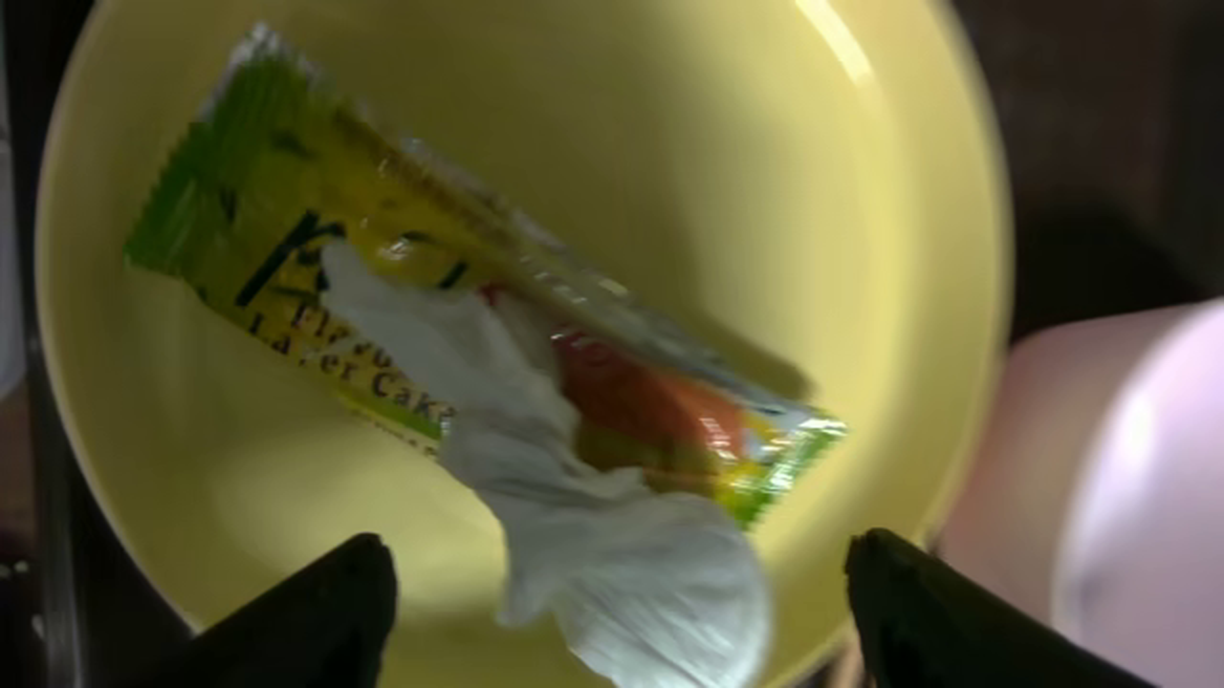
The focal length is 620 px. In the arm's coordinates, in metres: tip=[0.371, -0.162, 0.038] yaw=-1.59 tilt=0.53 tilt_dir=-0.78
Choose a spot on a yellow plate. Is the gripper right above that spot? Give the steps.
Yellow plate: pixel (741, 142)
Where the gripper would land: (601, 554)
Gap right in the image ≈ 0.047 m
Gap up in the image ≈ 0.076 m
Image right, in the arm's axes = (cos(yaw), sin(yaw)) = (cos(-1.59), sin(-1.59)) = (-0.019, -1.000)
Image up, in the arm's axes = (-sin(yaw), cos(yaw)) = (1.000, -0.019)
Move = gap right × image right + gap up × image up = 0.047 × (-0.019, -1.000) + 0.076 × (1.000, -0.019) = (0.075, -0.048) m
New position = tip + move = (0.371, -0.162) + (0.075, -0.048) = (0.446, -0.210) m
Distance to move = √(0.075² + (-0.048)²) = 0.089 m
Lined up (within 0.02 m)? 0.089 ≥ 0.02, so no
